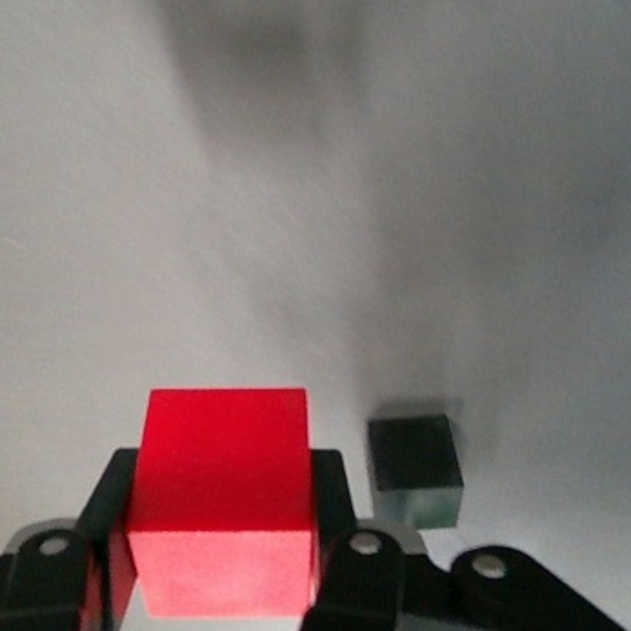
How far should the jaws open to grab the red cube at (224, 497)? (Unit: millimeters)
36
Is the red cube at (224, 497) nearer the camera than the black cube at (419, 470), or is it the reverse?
red cube
